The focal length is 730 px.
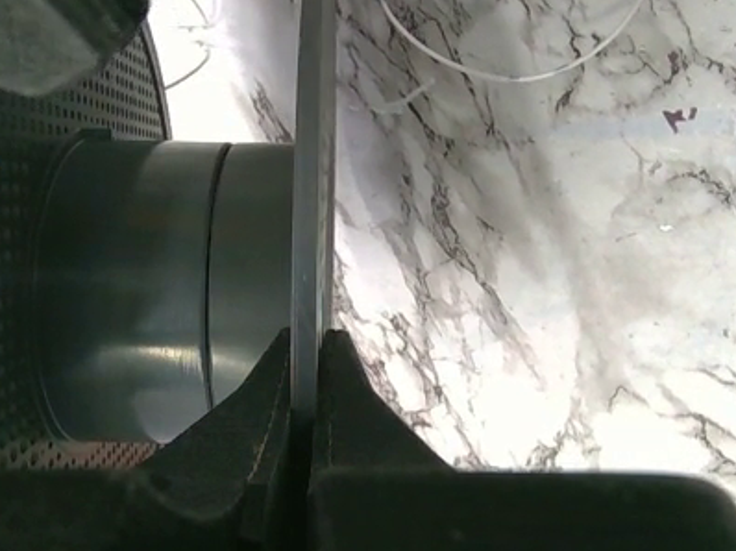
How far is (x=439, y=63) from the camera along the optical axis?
0.25 metres

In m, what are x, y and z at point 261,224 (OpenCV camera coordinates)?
(-0.023, -0.011, 0.155)

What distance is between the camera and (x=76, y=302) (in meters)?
0.15

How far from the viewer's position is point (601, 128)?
0.749ft

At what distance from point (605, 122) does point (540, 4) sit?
0.137ft

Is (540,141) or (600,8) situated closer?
(600,8)

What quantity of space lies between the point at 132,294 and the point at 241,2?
0.573 feet

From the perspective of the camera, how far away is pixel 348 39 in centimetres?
26.5

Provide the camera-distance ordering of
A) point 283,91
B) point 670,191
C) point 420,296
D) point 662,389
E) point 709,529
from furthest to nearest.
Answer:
point 420,296 > point 283,91 > point 662,389 > point 670,191 > point 709,529

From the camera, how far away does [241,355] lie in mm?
153

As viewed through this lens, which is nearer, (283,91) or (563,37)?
(563,37)

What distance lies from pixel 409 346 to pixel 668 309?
0.13m

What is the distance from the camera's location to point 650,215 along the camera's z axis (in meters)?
0.24

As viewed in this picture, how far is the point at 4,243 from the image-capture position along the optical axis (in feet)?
0.44

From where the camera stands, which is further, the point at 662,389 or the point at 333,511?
the point at 662,389

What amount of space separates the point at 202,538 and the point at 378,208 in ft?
0.89

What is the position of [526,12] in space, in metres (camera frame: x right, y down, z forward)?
(0.048, -0.080, 0.219)

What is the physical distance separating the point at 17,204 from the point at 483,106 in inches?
6.30

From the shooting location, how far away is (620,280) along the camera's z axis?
258 millimetres

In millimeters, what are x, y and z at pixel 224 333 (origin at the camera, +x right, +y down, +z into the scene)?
(-30, 12, 152)

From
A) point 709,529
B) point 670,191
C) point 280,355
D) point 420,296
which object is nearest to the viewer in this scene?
point 709,529

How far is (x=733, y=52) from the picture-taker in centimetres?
19.3

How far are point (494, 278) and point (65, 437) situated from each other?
18.1 centimetres
